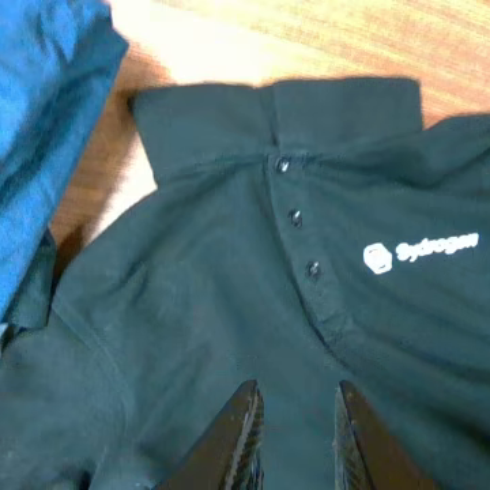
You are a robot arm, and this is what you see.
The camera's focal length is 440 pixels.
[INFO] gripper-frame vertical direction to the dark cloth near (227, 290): down
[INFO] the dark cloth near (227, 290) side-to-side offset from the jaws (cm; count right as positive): -4.9
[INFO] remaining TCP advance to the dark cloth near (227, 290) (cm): 17.6
